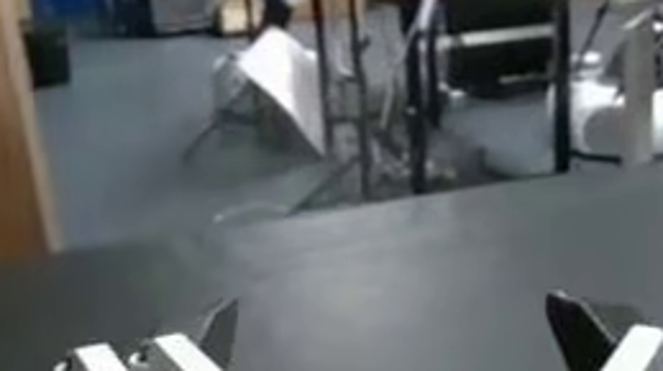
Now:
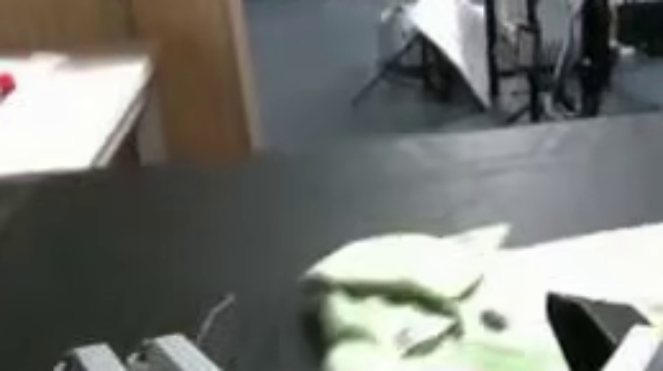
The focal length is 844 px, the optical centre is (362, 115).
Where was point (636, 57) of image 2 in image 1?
[464, 99]
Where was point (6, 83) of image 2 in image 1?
out of view
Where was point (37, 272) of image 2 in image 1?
out of view
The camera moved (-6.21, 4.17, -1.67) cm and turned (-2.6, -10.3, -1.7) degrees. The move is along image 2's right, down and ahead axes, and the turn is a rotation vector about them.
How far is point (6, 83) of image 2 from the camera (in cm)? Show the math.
Same point in image 1: out of view, so can't triangulate
Depth ≈ 95.9 cm
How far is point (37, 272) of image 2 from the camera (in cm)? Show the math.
Same point in image 1: out of view, so can't triangulate
Depth ≈ 52.4 cm
